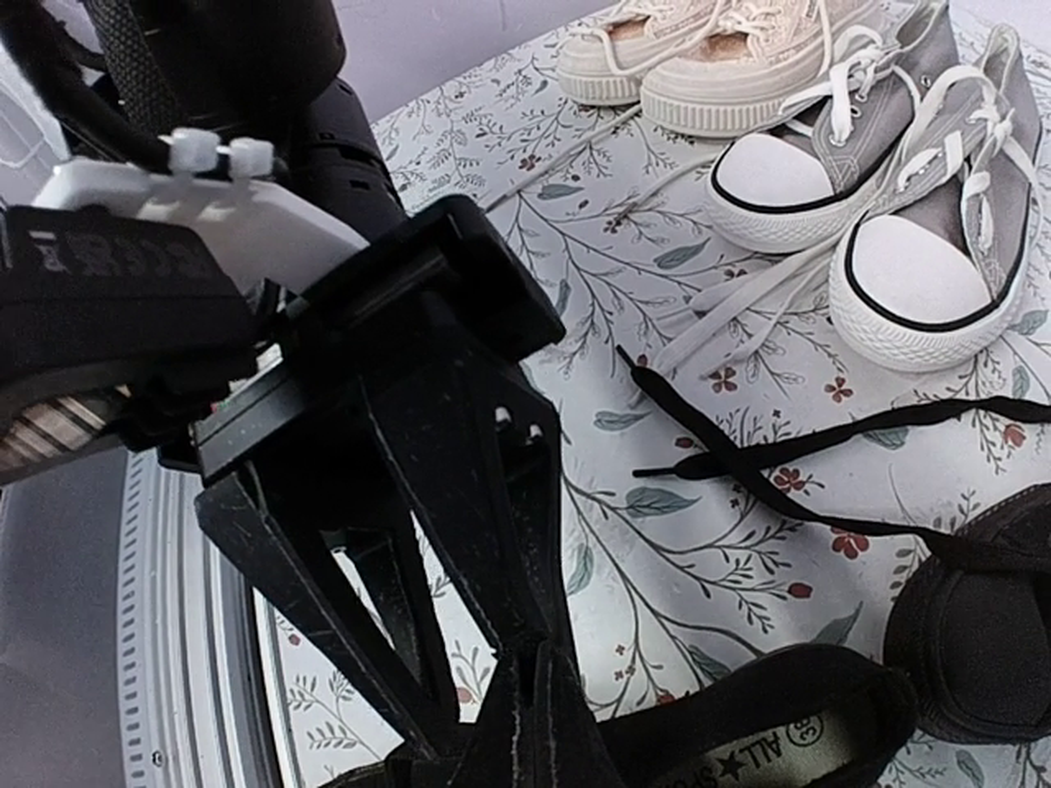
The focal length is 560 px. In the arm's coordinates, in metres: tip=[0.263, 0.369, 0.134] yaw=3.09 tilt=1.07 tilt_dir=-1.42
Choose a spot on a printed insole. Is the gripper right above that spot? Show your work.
Printed insole: at (790, 755)
Spot straight below the gripper: (649, 694)
Gap right in the picture ≈ 0.051 m
Gap up in the picture ≈ -0.030 m
Picture right, in the arm's axes = (cos(yaw), sin(yaw)) = (cos(3.09), sin(3.09)) = (-0.999, 0.052)
Picture up, in the arm's axes = (-sin(yaw), cos(yaw)) = (-0.052, -0.999)
Move = gap right × picture right + gap up × picture up = 0.051 × (-0.999, 0.052) + (-0.030) × (-0.052, -0.999) = (-0.049, 0.033) m
Goal = tip + move = (0.263, 0.369) + (-0.049, 0.033) = (0.214, 0.402) m
Length of the move = √((-0.049)² + 0.033²) = 0.059 m
Lined up (within 0.02 m)? 0.059 ≥ 0.02, so no
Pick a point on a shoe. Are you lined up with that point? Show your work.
Shoe: at (928, 274)
Spot straight below the gripper: (649, 694)
Gap right in the picture ≈ 0.146 m
Gap up in the picture ≈ 0.133 m
Picture right, in the arm's axes = (cos(yaw), sin(yaw)) = (cos(3.09), sin(3.09)) = (-0.999, 0.052)
Picture up, in the arm's axes = (-sin(yaw), cos(yaw)) = (-0.052, -0.999)
Move = gap right × picture right + gap up × picture up = 0.146 × (-0.999, 0.052) + 0.133 × (-0.052, -0.999) = (-0.153, -0.125) m
Goal = tip + move = (0.263, 0.369) + (-0.153, -0.125) = (0.110, 0.244) m
Length of the move = √((-0.153)² + (-0.125)²) = 0.198 m
Lined up (within 0.02 m)? 0.198 ≥ 0.02, so no
